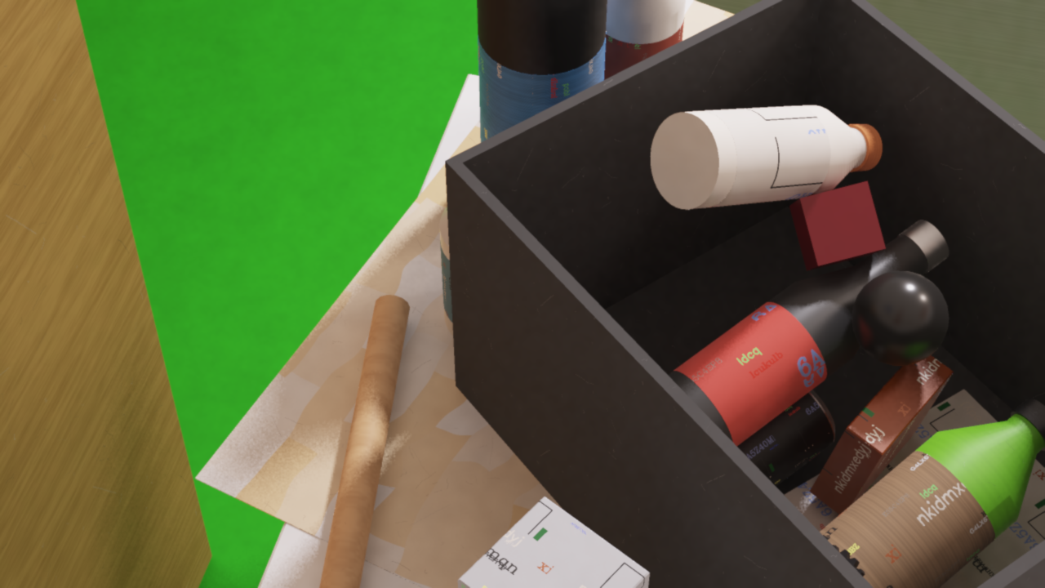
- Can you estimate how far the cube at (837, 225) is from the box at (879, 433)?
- 129 mm
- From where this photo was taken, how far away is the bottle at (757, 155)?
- 1066 mm
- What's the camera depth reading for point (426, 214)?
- 1348 mm
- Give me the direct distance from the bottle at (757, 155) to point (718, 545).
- 230 mm
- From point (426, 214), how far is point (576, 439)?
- 303 mm
